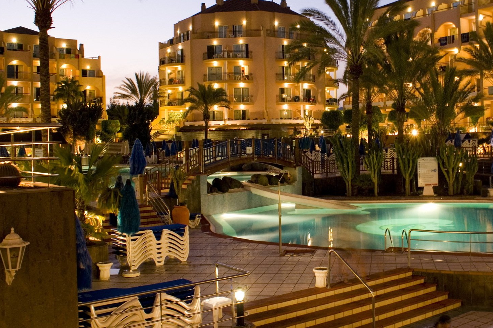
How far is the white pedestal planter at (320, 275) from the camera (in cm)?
993.0
